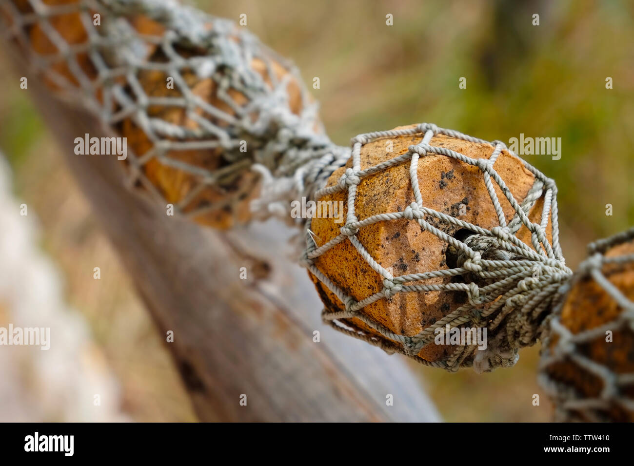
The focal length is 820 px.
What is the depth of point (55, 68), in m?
0.385
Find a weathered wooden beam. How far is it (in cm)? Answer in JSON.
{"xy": [235, 307], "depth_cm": 39.5}
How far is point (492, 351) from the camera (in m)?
0.247
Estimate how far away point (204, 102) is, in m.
0.335
